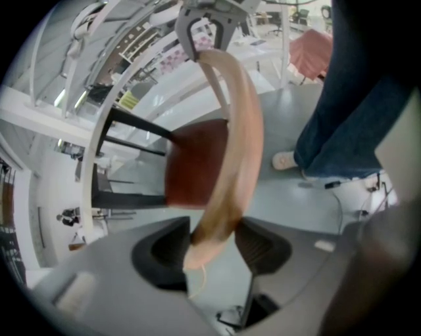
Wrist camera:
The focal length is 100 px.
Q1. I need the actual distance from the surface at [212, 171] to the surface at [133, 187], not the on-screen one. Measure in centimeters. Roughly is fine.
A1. 151

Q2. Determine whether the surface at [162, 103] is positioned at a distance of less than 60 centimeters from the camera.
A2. No

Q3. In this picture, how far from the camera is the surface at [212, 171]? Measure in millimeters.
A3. 365

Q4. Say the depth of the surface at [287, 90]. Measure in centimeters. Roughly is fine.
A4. 67

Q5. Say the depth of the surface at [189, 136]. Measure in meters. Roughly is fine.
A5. 0.43

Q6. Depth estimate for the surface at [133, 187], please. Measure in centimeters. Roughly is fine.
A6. 127

